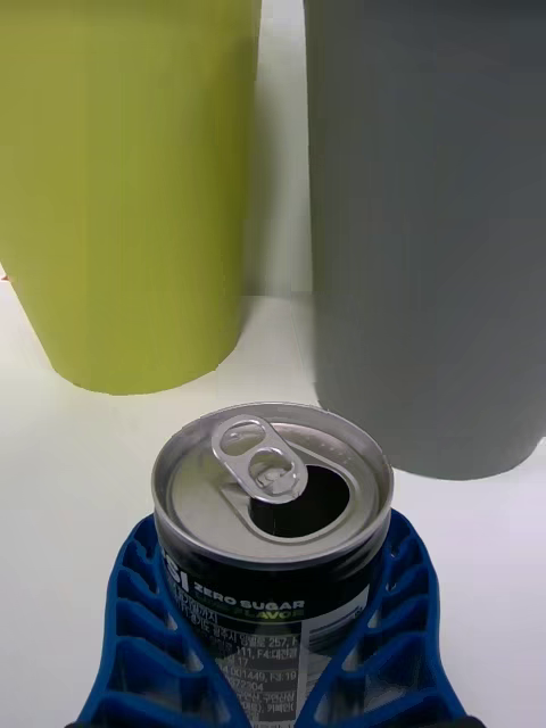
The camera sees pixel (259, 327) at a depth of 39 centimetres.
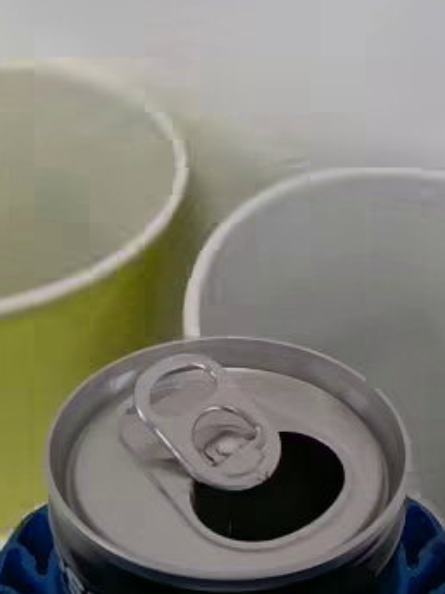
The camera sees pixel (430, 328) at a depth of 39 centimetres.
